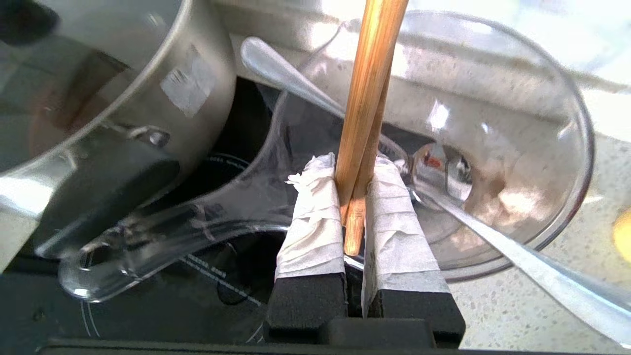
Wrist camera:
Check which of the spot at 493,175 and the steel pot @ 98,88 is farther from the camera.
The steel pot @ 98,88.

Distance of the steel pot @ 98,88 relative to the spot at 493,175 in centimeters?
36.2 cm.

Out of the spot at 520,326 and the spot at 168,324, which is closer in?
The spot at 520,326.

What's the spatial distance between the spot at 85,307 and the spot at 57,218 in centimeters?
15.7 cm.

